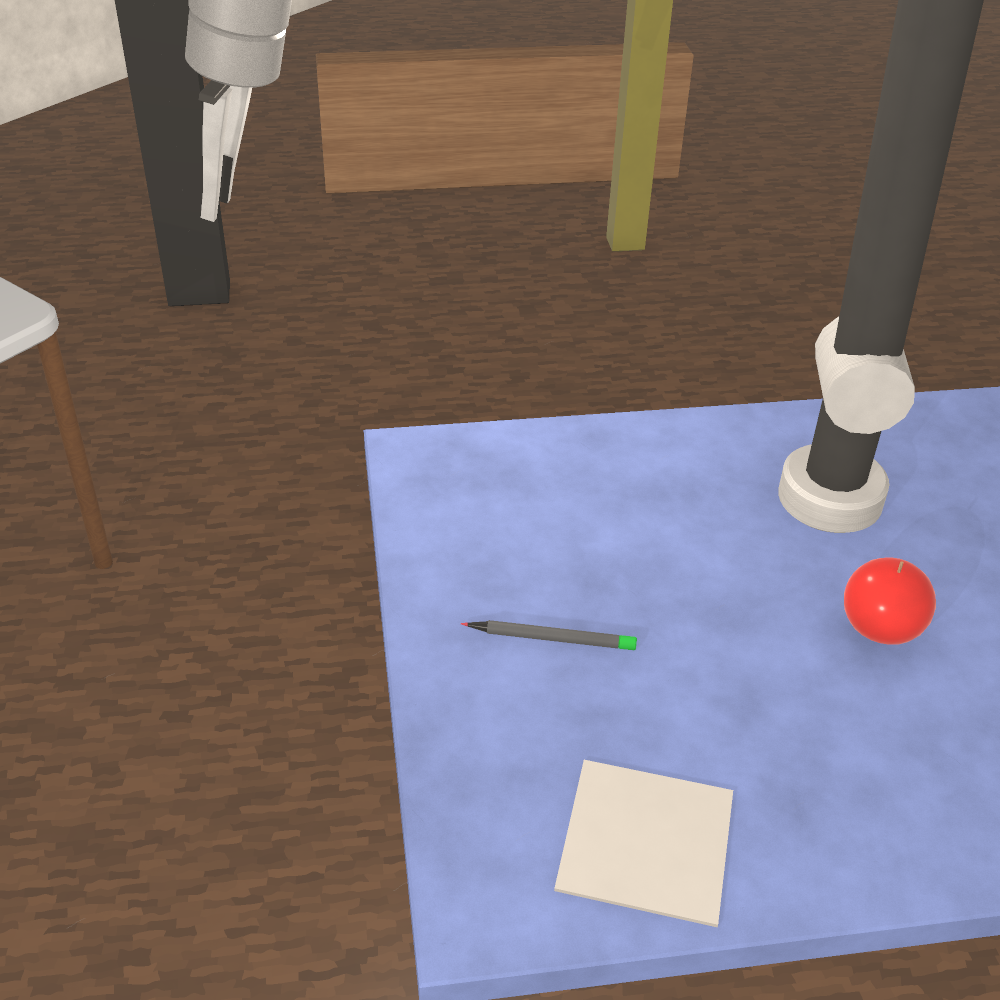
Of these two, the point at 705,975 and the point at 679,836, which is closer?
the point at 679,836

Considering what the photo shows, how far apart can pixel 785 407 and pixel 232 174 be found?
0.59 meters

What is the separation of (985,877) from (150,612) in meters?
1.35

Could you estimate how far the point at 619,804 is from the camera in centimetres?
87.8

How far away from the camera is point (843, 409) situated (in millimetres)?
1026

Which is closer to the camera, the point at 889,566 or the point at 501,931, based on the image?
the point at 501,931

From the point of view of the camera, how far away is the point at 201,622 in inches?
73.48

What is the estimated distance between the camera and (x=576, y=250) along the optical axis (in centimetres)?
274.5

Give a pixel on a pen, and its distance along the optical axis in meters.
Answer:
[555,634], 0.993 meters

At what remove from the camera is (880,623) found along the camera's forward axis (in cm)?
97.0

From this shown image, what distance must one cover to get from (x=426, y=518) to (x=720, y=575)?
0.26 m

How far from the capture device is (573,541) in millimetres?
1091

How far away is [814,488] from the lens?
1.10 meters

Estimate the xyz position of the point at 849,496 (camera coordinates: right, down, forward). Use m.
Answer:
(0.309, -0.003, 1.092)

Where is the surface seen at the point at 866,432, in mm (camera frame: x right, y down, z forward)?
(308, -57, 1039)

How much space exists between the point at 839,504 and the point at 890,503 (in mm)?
83

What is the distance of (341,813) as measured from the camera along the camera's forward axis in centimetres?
161.5

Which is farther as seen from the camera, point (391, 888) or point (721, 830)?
point (391, 888)
